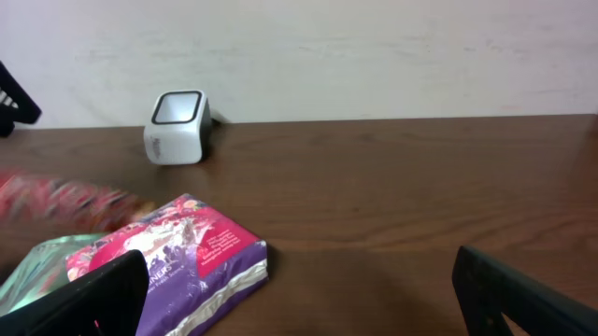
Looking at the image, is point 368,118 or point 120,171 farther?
point 368,118

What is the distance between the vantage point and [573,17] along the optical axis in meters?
0.497

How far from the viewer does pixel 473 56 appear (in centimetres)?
53.4

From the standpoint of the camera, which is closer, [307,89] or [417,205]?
[417,205]

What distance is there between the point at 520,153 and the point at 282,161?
0.373 m

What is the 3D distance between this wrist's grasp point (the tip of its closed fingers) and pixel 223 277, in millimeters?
159

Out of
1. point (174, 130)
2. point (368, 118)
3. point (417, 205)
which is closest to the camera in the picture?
point (417, 205)

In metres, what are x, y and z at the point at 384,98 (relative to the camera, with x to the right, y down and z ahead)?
(0.169, -0.131, 0.580)

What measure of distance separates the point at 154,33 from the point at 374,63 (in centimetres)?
39.5

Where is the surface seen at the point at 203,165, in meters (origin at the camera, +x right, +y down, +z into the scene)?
(-0.147, -0.002, 0.481)

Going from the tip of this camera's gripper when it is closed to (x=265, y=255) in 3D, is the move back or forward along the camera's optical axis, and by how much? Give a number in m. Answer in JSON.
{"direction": "forward", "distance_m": 0.166}

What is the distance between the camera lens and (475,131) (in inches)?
21.40

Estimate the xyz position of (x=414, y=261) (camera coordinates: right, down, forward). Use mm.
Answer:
(117, 95, 300)

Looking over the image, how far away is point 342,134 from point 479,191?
24.2 cm

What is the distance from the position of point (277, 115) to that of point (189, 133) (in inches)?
8.01

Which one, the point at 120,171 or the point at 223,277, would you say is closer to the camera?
the point at 223,277

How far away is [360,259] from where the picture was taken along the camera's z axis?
0.307 meters

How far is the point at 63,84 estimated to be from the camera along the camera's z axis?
0.590 metres

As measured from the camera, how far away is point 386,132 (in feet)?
1.813

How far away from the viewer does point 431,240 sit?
32.4 cm

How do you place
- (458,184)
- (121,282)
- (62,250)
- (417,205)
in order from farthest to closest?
(458,184) > (417,205) > (62,250) > (121,282)

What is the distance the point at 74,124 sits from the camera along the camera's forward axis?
63.6 cm

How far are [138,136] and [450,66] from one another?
23.64 inches

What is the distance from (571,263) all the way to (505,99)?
38.4 cm

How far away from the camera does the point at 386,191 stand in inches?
15.77

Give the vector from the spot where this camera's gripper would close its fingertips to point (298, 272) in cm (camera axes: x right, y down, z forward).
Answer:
(0.2, 6.8, 20.1)

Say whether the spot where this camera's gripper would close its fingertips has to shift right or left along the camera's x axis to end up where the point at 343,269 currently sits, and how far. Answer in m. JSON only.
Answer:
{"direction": "right", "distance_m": 0.046}
